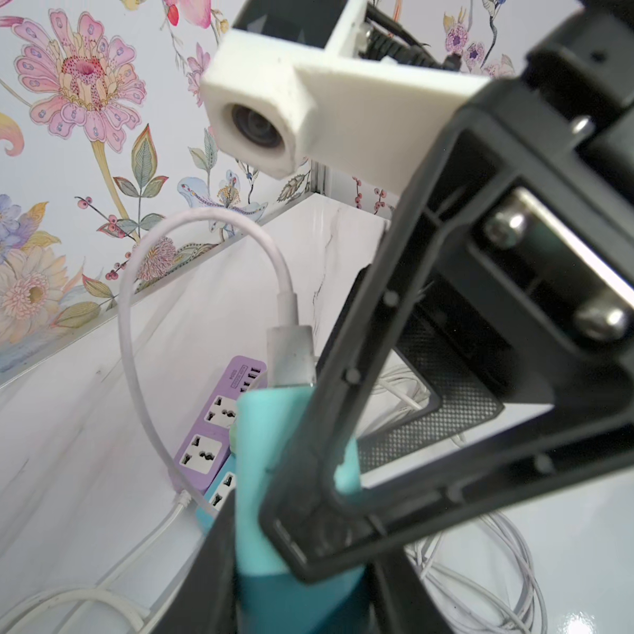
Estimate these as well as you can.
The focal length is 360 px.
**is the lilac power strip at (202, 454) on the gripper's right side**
no

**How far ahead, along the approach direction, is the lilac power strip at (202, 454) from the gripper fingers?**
roughly 205 mm

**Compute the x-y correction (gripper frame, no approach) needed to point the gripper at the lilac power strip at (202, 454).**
107 mm to the left, 206 mm down

